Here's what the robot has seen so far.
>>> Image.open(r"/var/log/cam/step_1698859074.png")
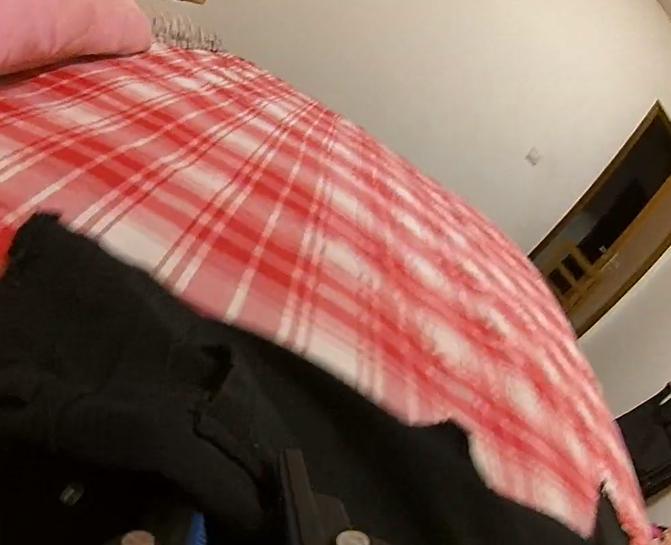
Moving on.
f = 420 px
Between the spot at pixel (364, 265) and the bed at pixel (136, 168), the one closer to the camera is the bed at pixel (136, 168).
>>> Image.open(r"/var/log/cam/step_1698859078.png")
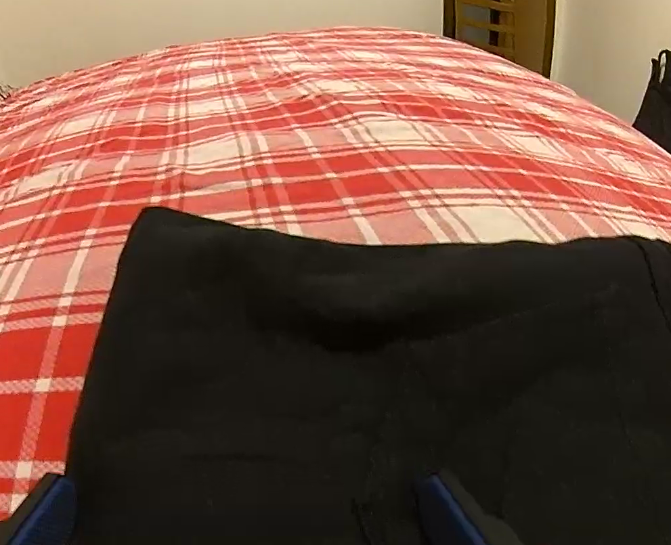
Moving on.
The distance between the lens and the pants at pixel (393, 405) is 4.8 inches.
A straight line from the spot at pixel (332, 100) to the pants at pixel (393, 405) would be 15.9 inches long.
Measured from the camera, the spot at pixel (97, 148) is 14.7 inches away.
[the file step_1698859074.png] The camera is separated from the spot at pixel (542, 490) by 15.0 inches.
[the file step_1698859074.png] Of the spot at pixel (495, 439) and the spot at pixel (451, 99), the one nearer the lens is the spot at pixel (495, 439).
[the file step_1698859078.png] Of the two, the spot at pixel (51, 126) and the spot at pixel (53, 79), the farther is the spot at pixel (53, 79).
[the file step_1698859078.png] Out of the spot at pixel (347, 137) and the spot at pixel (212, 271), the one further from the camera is the spot at pixel (347, 137).
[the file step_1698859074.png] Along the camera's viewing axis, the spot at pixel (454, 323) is 21.5 inches out.
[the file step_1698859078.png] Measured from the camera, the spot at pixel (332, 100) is 17.7 inches away.
